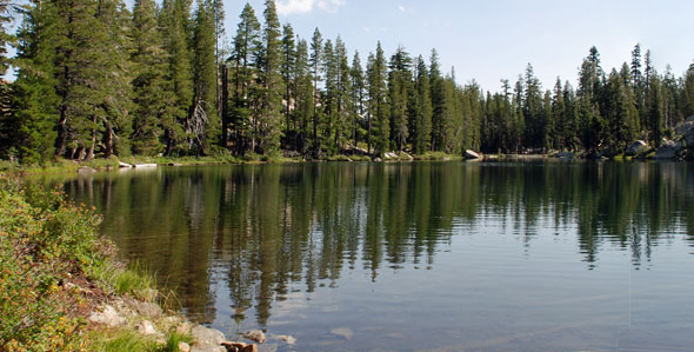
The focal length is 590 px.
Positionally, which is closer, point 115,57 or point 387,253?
point 387,253

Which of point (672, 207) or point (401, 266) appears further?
point (672, 207)

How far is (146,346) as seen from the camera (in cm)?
977

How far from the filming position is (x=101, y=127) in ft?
196

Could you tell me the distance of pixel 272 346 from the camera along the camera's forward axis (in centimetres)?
1120

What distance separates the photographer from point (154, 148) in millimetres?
71616

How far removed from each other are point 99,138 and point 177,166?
10.0m

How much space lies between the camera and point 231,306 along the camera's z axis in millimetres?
13756

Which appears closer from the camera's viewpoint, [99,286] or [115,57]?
[99,286]

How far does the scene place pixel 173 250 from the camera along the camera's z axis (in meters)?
19.8

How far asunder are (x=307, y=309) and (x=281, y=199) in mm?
21683

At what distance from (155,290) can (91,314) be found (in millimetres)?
3754

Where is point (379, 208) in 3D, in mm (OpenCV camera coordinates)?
(1779, 1702, 31516)

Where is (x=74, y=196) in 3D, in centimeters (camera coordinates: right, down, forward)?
(-1404, 95, 3297)

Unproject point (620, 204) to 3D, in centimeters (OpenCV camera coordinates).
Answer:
(1599, 167, 3340)

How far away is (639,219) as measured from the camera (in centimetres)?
2704

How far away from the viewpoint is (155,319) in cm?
1198

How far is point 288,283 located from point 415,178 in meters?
42.4

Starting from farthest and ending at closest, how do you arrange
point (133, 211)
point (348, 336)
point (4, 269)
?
point (133, 211)
point (348, 336)
point (4, 269)

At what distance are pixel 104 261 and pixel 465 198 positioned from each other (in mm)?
27456

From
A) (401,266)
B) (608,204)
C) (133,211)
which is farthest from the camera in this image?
(608,204)

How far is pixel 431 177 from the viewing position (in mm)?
59790

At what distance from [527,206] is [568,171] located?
4220 cm
